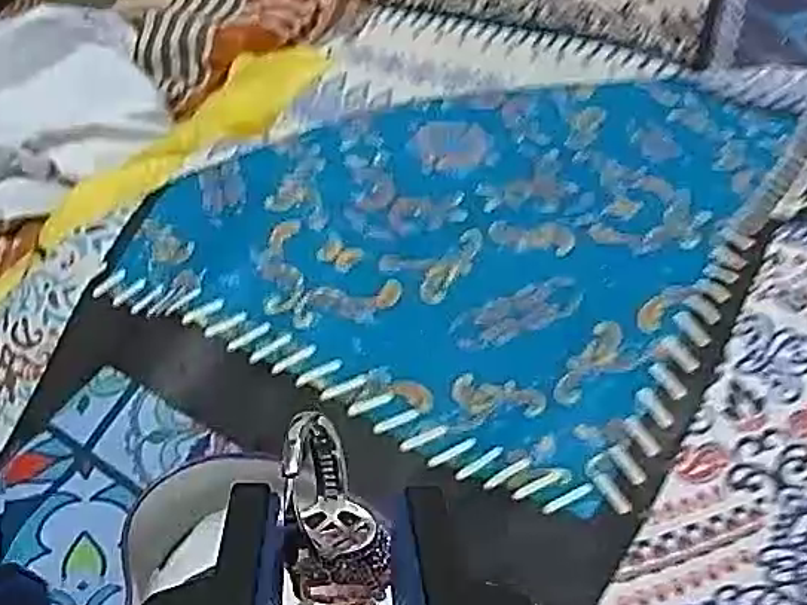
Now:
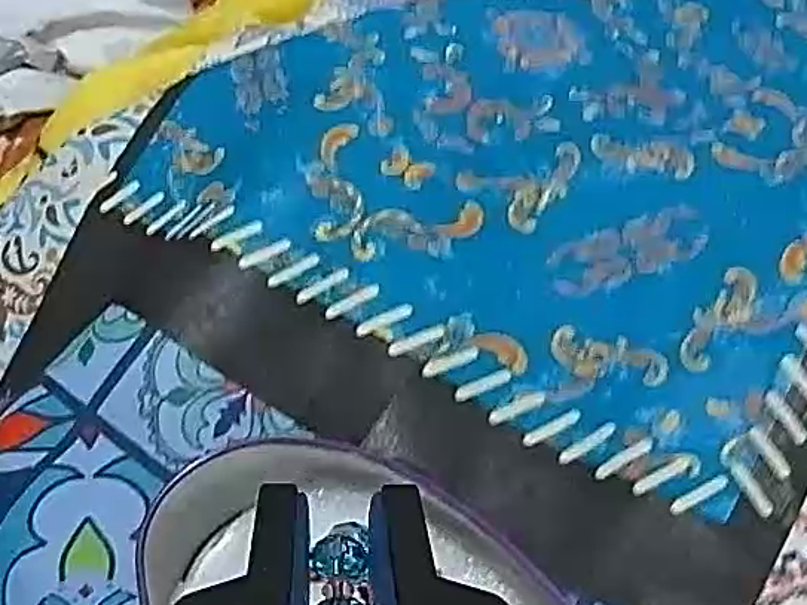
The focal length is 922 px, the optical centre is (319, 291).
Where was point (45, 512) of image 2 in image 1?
[50, 528]
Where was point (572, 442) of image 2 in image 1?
[467, 462]
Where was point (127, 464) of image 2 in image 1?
[116, 490]
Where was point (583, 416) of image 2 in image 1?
[476, 443]
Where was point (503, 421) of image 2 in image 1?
[411, 448]
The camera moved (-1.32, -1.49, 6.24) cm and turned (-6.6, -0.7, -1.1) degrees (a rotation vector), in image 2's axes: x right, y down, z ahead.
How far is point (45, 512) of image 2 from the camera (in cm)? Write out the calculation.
Match in image 1: (50, 528)
Lens distortion: too large to triangulate
Depth ~ 22.2 cm
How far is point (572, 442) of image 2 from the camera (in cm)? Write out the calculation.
Match in image 1: (467, 462)
Lens distortion: too large to triangulate
Depth ~ 21.0 cm
